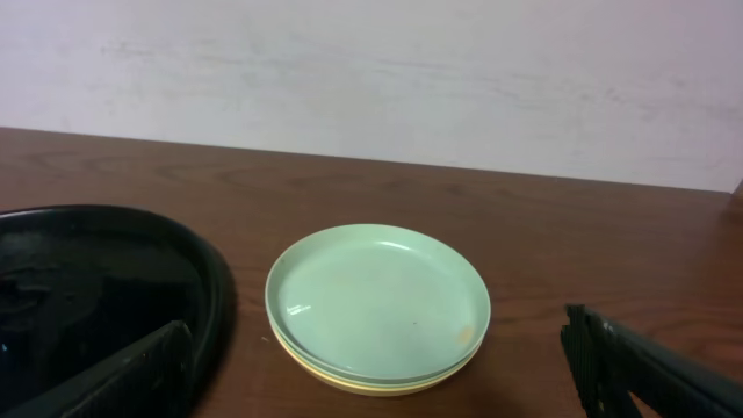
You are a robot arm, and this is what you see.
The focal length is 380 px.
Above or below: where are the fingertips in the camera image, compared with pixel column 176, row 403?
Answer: Above.
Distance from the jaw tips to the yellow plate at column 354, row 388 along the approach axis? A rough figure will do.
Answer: Roughly 11 cm.
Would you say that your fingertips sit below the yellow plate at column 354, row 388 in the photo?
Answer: No.
